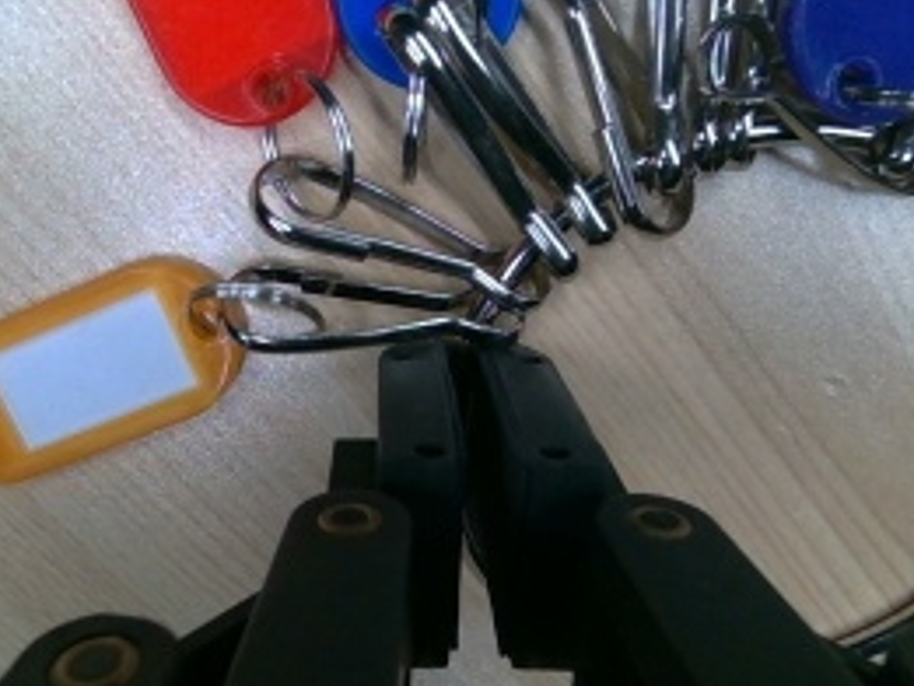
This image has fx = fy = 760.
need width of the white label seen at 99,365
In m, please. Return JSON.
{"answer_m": 0.014}
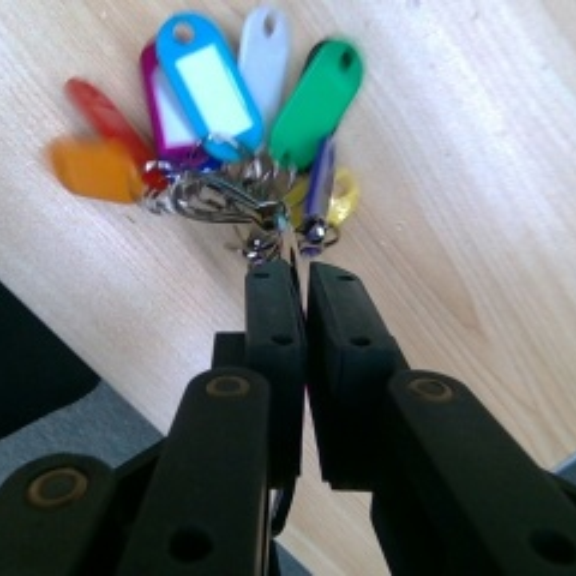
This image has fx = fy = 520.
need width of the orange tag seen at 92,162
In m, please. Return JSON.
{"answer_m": 0.019}
